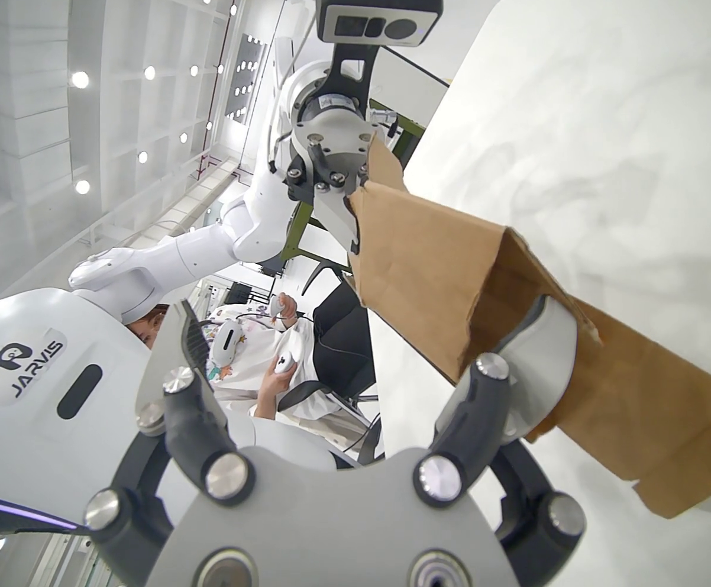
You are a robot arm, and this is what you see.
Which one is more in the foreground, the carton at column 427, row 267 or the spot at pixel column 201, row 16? carton at column 427, row 267
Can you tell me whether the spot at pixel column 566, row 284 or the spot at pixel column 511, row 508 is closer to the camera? spot at pixel column 511, row 508
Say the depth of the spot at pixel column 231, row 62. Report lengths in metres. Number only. 5.140
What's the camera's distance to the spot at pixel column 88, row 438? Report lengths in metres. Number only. 0.307
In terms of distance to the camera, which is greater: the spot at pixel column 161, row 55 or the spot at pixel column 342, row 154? spot at pixel column 161, row 55
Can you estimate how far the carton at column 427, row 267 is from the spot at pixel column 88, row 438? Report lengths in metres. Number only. 0.429
